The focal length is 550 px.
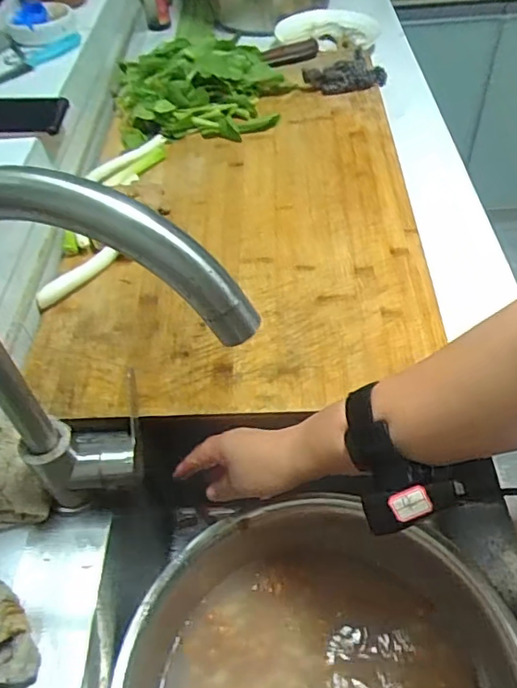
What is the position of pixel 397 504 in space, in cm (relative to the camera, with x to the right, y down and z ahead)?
(10.1, 11.7, 40.2)

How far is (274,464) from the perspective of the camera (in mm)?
445

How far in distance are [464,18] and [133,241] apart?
56.03 inches

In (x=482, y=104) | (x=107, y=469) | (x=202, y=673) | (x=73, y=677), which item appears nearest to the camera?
(x=107, y=469)

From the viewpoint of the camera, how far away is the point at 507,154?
163.9 cm

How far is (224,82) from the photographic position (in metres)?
0.88

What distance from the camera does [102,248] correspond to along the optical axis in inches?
26.42

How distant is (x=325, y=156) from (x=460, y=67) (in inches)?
32.97

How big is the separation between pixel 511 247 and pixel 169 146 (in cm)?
144.1

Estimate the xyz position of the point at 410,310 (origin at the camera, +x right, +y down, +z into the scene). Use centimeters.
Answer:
(15.9, -3.5, 57.9)

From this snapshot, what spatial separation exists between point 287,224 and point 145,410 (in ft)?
1.02

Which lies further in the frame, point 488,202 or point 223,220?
point 488,202

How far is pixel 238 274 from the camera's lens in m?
0.64

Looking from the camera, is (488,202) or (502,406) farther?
(488,202)

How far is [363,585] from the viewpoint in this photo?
0.55 metres

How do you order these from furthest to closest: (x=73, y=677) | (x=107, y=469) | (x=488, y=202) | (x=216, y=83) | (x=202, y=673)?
(x=488, y=202), (x=216, y=83), (x=73, y=677), (x=202, y=673), (x=107, y=469)

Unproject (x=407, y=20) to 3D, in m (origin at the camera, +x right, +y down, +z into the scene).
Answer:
(0.350, -0.761, 1.307)

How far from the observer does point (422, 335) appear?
0.56m

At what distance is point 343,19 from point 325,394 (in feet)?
3.13

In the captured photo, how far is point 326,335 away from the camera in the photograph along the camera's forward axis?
0.57 m

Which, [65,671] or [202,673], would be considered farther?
[65,671]

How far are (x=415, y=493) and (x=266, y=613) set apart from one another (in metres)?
0.24

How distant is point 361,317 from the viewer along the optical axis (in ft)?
1.92
